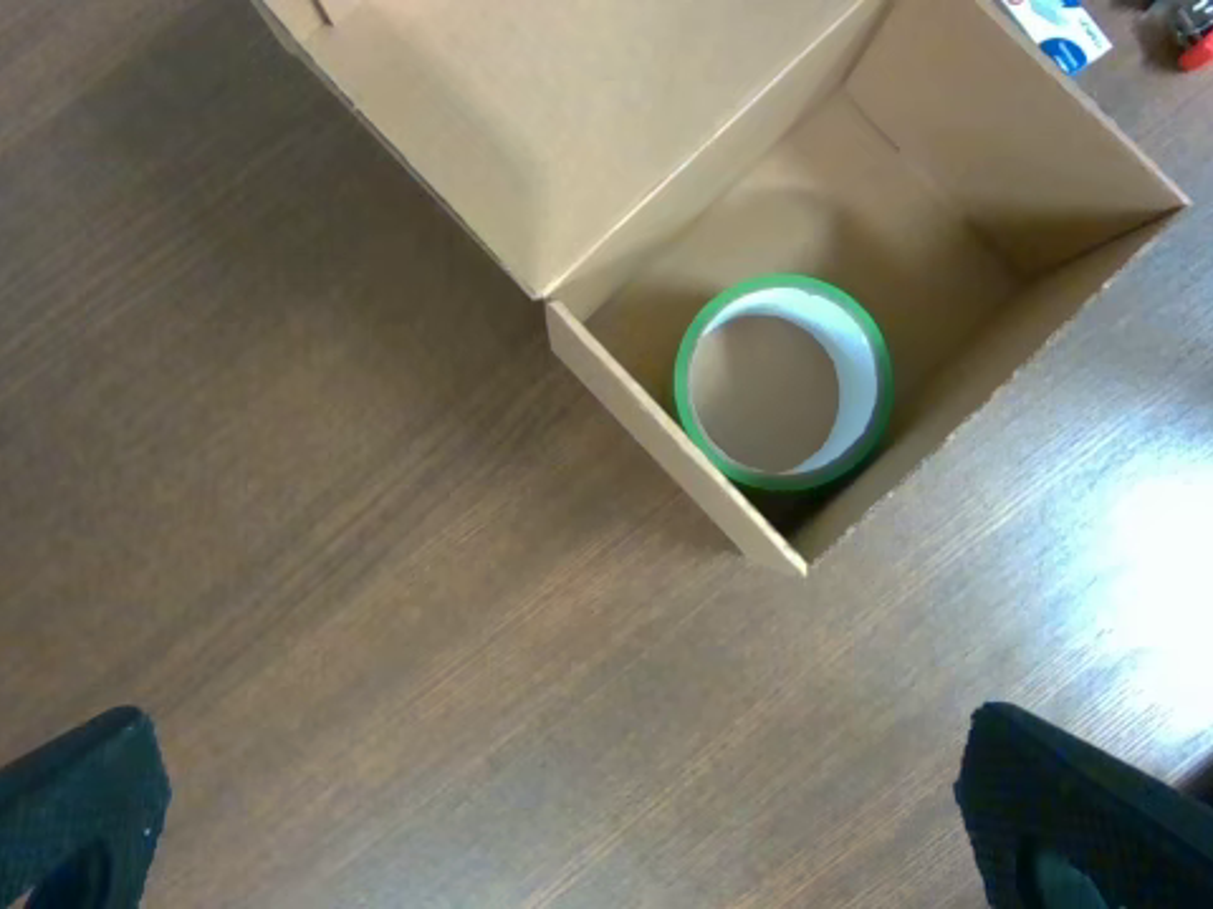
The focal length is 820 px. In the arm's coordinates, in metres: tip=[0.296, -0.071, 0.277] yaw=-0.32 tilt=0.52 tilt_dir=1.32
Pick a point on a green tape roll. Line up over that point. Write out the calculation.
Green tape roll: pixel (809, 304)
Spot straight below the gripper: (593, 567)
Error right in the image: about 0.093 m
Error up in the image: about 0.116 m
Image right, in the arm's axes = (cos(yaw), sin(yaw)) = (cos(-0.32), sin(-0.32)) = (0.949, -0.315)
Image up, in the arm's axes = (-sin(yaw), cos(yaw)) = (0.315, 0.949)
Move = error right * image right + error up * image up = 0.093 * (0.949, -0.315) + 0.116 * (0.315, 0.949) = (0.125, 0.081) m
New position = tip + move = (0.296, -0.071) + (0.125, 0.081) = (0.421, 0.010) m
Distance to move = sqrt(0.125^2 + 0.081^2) = 0.149 m
Lined up before the move (within 0.02 m)? 0.149 >= 0.02, so no
